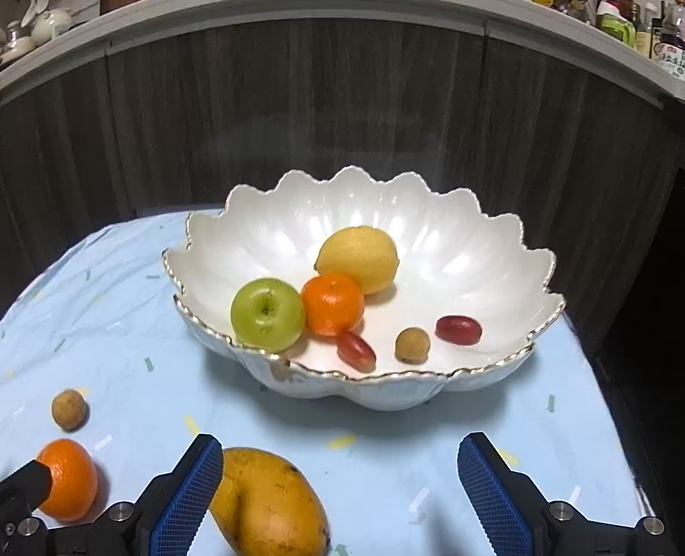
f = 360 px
Input: Work out whether the lemon at (357, 258) or the small brown fruit at (70, 410) is the more distant one.
Output: The lemon, it's more distant.
Input: Work out whether point (619, 293) or the mango at (273, 512) is the more distant one.
Output: Point (619, 293), it's more distant.
Input: Work out whether the green apple at (268, 311) or the white scalloped bowl at (479, 369) is the more distant one.
Output: The green apple, it's more distant.
Input: Work out whether the dark wood-panelled counter wall at (334, 113) or point (437, 548) is the more distant one.
Output: The dark wood-panelled counter wall at (334, 113), it's more distant.
Input: Work out whether point (171, 485) or point (368, 265) is the more distant one.
Output: Point (368, 265), it's more distant.
Input: Work out whether point (92, 406) or point (299, 535) is the more distant one.
Output: Point (92, 406), it's more distant.
Input: At what distance from the camera does point (42, 475) appear in cm?
Output: Somewhere near 9.0 centimetres.
Input: How far is the green apple at (268, 311) located from the mango at (273, 512) in cm?
Output: Estimated: 11.8 centimetres.
